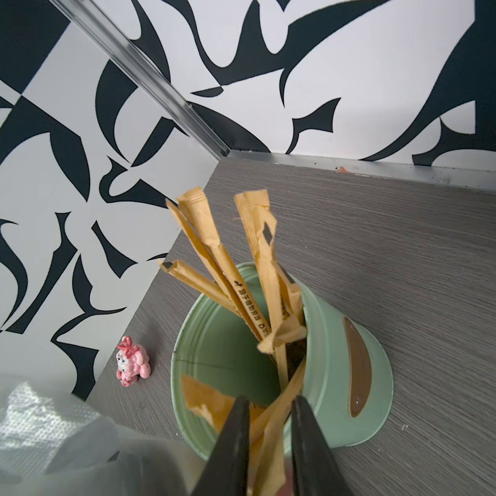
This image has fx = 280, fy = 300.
1. The toy and the mint-green holder seen at [216, 354]: which one is farther from the gripper's fingertips? Answer in JSON.
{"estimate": "toy"}
2. Toward the toy seen at [130, 355], how far does the brown paper stick seen at [191, 200] need to go in each camera direction: left/right, up/down, forward/back? I need it in inches. Positive means left and up and forward. Answer in JSON.
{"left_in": 7.1, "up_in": -6.7, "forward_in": 11.6}
